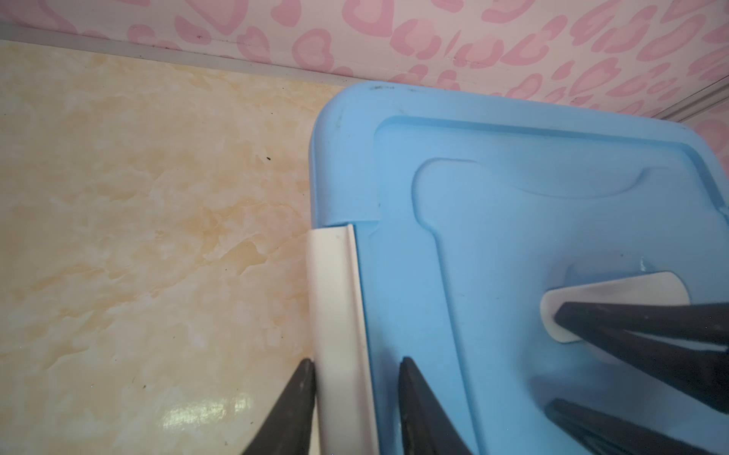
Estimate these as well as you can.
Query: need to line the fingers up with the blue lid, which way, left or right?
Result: The answer is right.
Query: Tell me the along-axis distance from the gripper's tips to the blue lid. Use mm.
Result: Looks like 63 mm.
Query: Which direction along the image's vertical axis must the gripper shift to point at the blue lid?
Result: I'd say up.
